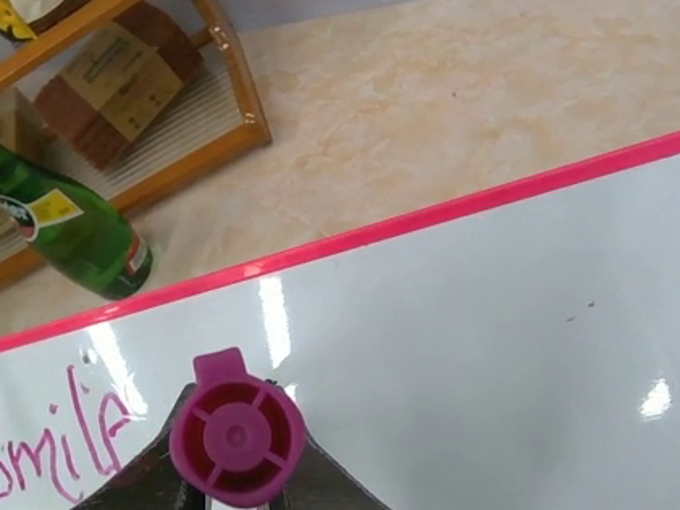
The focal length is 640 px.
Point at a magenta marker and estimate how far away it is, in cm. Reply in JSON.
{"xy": [238, 431], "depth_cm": 7.9}
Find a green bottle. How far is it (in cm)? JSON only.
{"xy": [84, 238], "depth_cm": 48.6}
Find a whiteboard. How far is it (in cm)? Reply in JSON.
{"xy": [537, 354], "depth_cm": 18.4}
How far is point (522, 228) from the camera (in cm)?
17.9
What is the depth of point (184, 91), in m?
0.62
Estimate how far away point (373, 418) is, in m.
0.20
